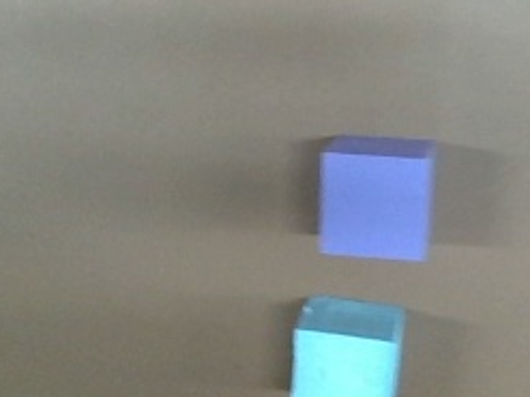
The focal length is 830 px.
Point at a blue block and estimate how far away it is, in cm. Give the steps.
Position in the image: (346, 374)
Edge pixels: (295, 358), (397, 371)
Apparent size = √((397 - 295)² + (371 - 358)²) = 103 px
True size ≈ 6.1 cm
Depth = focal length × true size / apparent size = 830 × 6.1 / 103 = 49.2 cm
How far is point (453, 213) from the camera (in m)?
0.523
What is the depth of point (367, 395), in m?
0.491
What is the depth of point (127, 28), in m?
0.526
